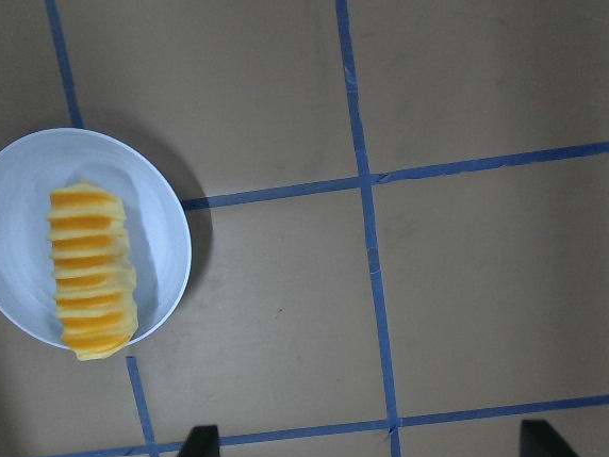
Query: lateral offset of the plate located at (47,160) from the gripper fingers in centimeters? No need to be exact.
Result: left by 26cm
Query: From this vantage point, how far off is the plate located at (47,160) in centimeters? No need to be exact.
Result: 43cm
